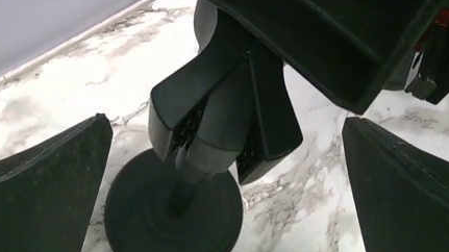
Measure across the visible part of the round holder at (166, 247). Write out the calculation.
Real size ≈ 10.7 cm
Edge pixels: (107, 202), (237, 240)
Size in pixels = √((237 − 107)² + (240 − 202)²) = 135 px
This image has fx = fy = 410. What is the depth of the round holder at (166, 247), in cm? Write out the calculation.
Depth = focal length × real size / size in pixels = 410 × 10.7 / 135 = 32.5 cm
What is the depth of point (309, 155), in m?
0.389
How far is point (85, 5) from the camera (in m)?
0.385
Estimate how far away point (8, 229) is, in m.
0.087
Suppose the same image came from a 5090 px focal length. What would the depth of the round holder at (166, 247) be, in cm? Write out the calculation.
Depth = focal length × real size / size in pixels = 5090 × 10.7 / 135 = 403.4 cm
